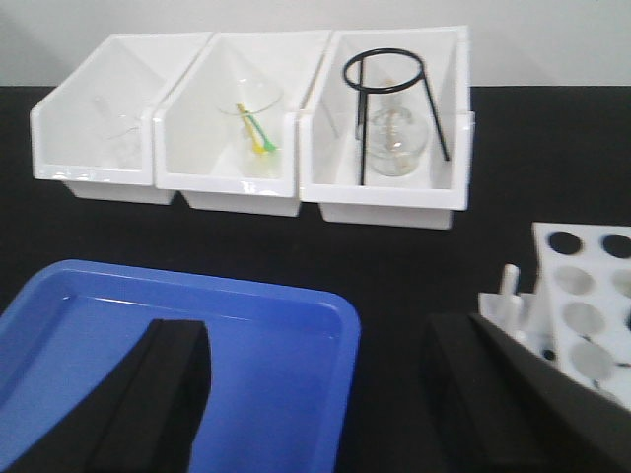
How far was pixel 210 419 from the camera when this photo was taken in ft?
1.280

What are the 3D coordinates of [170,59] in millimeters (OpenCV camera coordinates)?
(-200, -225, 667)

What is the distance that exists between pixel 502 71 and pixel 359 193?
0.325 meters

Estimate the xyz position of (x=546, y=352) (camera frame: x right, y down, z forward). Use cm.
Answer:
(16.9, 9.4, 36.1)

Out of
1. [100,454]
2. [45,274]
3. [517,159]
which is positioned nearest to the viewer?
[100,454]

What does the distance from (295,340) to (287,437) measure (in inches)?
3.19

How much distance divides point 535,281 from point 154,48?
0.555 metres

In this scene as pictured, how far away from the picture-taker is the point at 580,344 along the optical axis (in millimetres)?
291

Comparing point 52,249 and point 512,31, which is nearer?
point 52,249

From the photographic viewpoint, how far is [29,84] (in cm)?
85.6

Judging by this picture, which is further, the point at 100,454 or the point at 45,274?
the point at 45,274

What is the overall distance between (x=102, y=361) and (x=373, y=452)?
0.252m

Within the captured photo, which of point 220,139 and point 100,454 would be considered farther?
point 220,139

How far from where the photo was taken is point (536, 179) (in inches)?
20.64

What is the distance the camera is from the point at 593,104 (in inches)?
23.63

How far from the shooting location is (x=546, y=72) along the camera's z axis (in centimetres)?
63.1

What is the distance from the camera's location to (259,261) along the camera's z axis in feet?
1.633

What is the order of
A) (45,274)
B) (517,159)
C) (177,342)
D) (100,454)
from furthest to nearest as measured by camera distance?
(517,159) > (45,274) > (177,342) > (100,454)

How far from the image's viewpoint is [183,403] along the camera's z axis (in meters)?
0.090

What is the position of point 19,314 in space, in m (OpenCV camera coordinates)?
(-0.278, 0.085, 0.458)

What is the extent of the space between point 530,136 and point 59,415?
56.1 centimetres

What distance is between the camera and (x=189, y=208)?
1.869 ft

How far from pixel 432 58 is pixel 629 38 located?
23.5 centimetres
